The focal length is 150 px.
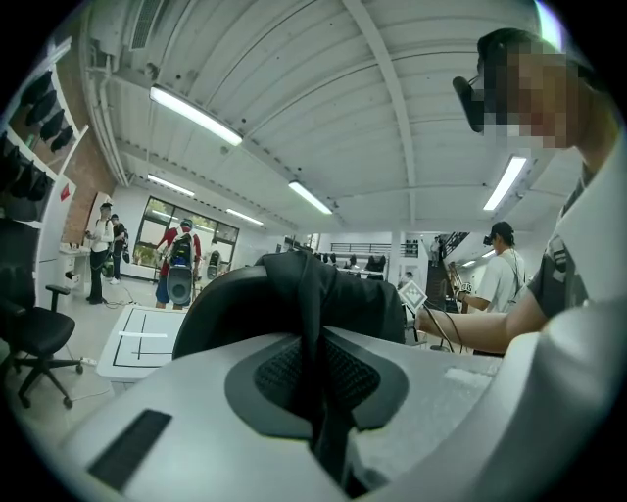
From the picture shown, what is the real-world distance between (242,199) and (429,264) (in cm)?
664.1

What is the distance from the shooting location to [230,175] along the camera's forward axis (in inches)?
107.83

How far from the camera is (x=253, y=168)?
8.032 ft

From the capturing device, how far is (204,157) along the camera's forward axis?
2.12m

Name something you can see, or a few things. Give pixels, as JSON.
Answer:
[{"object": "black garment", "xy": [293, 294]}]

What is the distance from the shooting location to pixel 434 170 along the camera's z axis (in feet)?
5.50

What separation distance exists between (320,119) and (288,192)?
1.94m

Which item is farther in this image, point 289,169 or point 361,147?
point 289,169

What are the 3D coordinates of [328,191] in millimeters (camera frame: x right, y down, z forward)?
(325, -1286, 2970)

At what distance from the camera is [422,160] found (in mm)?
1589

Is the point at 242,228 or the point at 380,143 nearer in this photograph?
the point at 380,143

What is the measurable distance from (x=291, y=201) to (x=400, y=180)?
249.3 cm

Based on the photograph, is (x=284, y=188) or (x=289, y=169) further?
(x=284, y=188)

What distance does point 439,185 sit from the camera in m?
1.84

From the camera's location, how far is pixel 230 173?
262.4cm

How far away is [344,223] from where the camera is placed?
4402mm

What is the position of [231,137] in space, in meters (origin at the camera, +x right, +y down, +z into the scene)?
(-0.935, -1.323, 1.321)

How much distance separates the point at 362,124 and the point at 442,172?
4.702 feet
